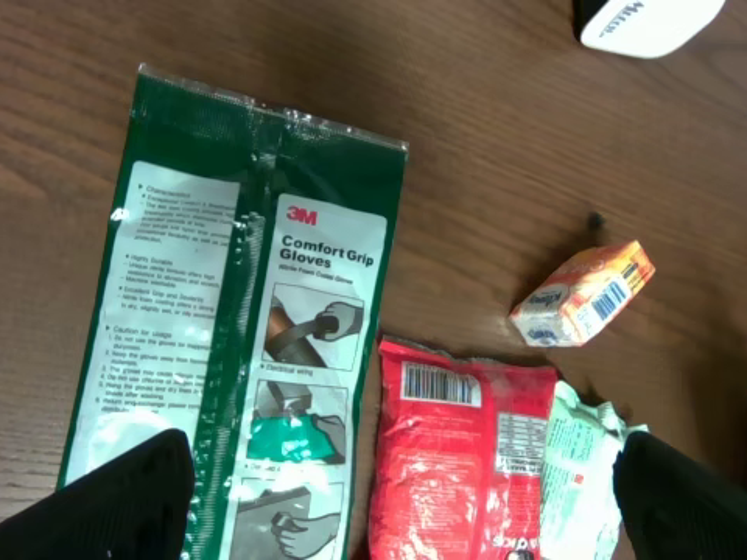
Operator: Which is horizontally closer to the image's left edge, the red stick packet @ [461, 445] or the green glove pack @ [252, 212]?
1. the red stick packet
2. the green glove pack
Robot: 2
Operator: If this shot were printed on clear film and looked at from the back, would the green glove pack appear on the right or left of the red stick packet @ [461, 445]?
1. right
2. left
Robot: 1
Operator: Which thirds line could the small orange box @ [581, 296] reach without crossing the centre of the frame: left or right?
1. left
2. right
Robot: 2
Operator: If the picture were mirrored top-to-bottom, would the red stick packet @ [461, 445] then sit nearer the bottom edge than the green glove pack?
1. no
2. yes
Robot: 1
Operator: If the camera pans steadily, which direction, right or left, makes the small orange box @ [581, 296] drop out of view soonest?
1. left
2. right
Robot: 1
